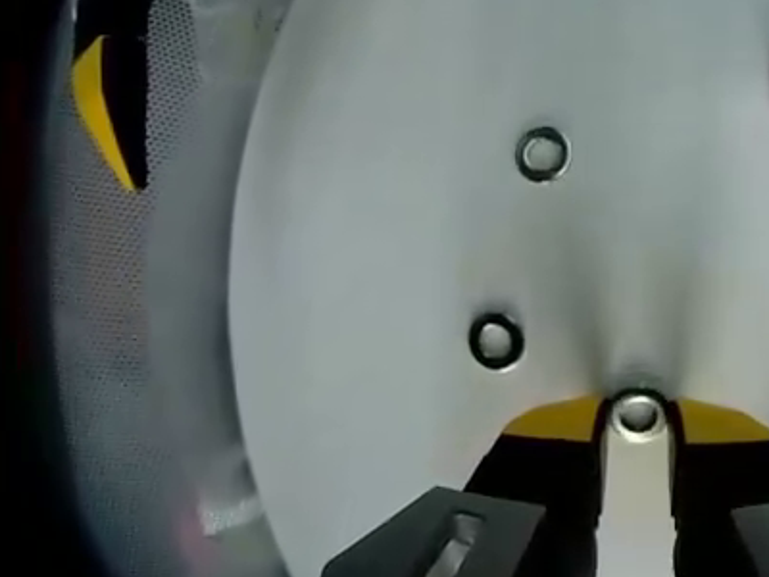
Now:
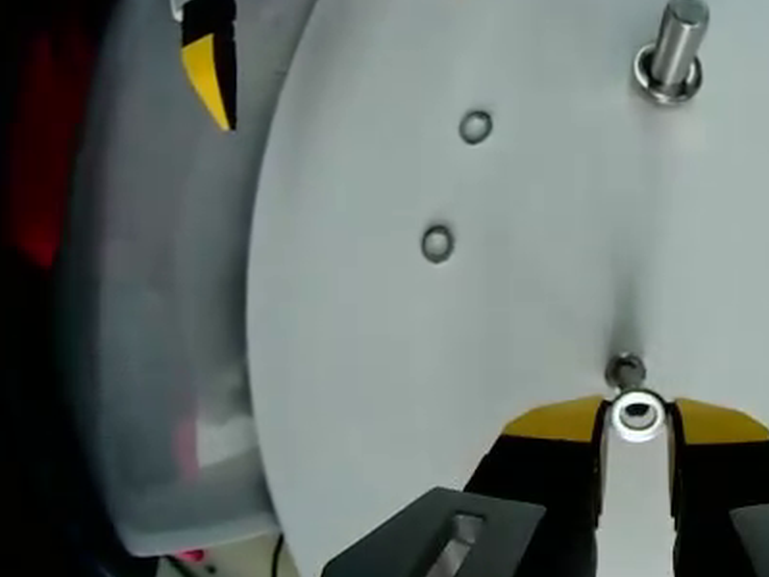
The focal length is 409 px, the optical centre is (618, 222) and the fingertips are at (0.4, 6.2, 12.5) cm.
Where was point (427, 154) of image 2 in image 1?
[472, 176]
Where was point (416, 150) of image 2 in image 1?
[456, 171]
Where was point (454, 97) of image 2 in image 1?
[508, 104]
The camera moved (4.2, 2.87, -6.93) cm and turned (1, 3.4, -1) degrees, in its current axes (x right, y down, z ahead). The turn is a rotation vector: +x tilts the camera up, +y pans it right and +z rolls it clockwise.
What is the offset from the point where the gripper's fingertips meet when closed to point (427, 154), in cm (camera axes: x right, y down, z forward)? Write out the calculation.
Same point in image 1: (472, 176)
Lens distortion: too large to triangulate
Depth ≈ 19.9 cm
Right of the camera ≈ -10.2 cm
Down from the camera ≈ -3.6 cm
From the fingertips = (right, down, depth) − fingertips = (-10.2, -3.6, 19.9) − (0.4, 6.2, 12.5) = (-10.6, -9.8, 7.4) cm
Is that point where the fingertips would close? no
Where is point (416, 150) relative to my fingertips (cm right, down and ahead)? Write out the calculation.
Same point in image 1: (456, 171)
Lens distortion: too large to triangulate
Depth ≈ 19.9 cm
Right of the camera ≈ -10.9 cm
Down from the camera ≈ -3.9 cm
From the fingertips = (right, down, depth) − fingertips = (-10.9, -3.9, 19.9) − (0.4, 6.2, 12.5) = (-11.3, -10.1, 7.4) cm
Is that point where the fingertips would close? no
